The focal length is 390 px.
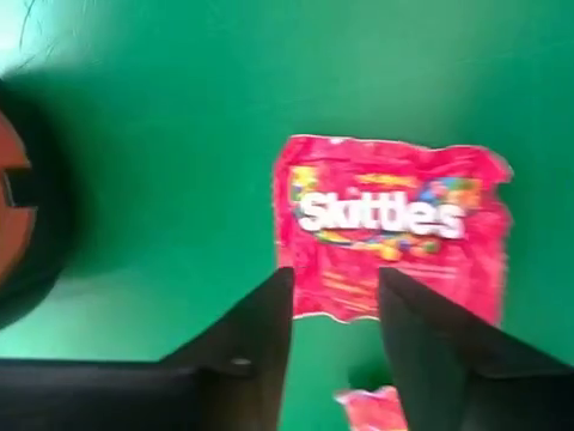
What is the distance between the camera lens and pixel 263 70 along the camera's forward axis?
0.146 metres

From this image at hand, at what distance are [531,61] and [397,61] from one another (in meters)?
0.038

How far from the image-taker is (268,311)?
76 mm

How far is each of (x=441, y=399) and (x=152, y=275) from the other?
6.39 inches

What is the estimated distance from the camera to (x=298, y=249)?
0.474 ft

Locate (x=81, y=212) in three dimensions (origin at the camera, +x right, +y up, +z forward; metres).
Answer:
(-0.112, 0.002, 0.209)

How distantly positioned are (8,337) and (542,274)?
1.072 feet

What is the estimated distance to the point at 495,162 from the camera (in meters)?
0.118

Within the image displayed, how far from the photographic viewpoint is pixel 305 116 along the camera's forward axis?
0.143 meters

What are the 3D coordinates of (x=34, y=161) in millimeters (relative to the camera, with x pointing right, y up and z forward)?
(-119, 26, 181)

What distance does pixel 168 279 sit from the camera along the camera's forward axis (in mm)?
193

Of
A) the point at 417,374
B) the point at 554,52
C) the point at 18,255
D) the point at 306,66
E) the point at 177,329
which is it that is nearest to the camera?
the point at 417,374

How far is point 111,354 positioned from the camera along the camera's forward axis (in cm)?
22.8

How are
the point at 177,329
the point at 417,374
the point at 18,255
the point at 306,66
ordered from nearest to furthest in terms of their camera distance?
the point at 417,374 < the point at 306,66 < the point at 18,255 < the point at 177,329

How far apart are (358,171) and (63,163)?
0.162 meters

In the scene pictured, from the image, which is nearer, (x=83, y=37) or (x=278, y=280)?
(x=278, y=280)

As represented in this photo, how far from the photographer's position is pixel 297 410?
17.8 cm

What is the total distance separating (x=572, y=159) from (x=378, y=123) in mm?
58

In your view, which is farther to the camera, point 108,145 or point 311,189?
point 108,145

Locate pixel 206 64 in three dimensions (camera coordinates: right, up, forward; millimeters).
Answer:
(-33, 61, 156)

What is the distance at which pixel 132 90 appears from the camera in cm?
17.5

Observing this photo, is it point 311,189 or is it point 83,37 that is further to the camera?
point 83,37

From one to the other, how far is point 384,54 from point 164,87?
0.094 m
